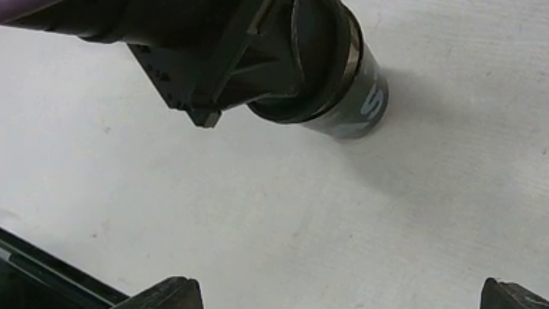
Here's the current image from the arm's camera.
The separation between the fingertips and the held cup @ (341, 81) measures 20.4 cm.
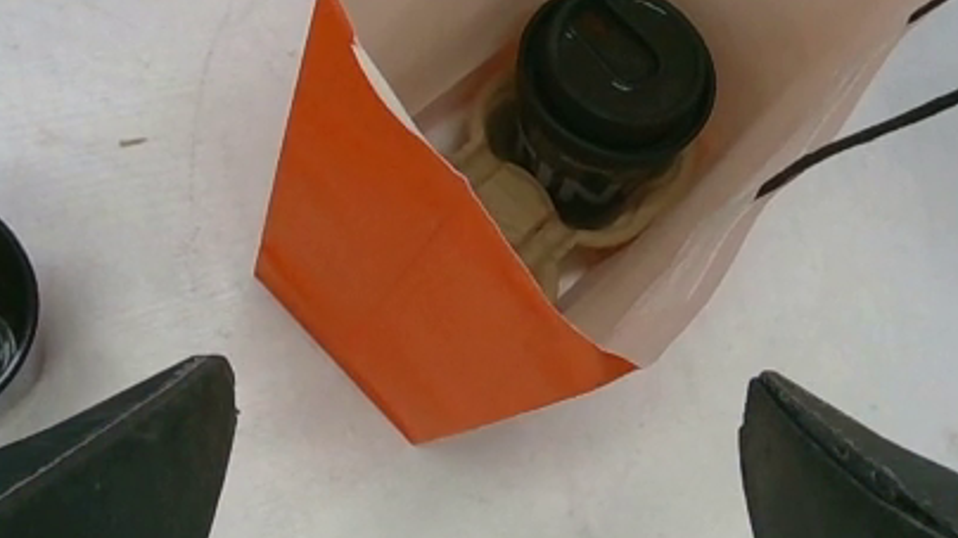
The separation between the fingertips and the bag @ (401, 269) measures 12.1 cm.
